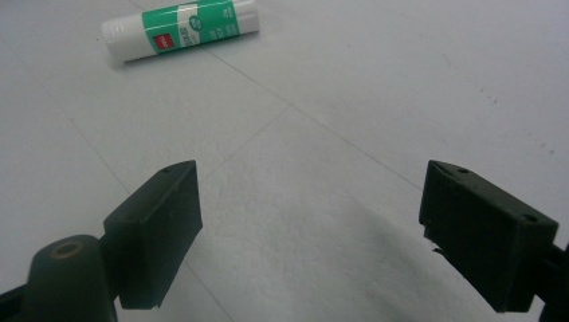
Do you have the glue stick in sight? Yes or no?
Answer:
yes
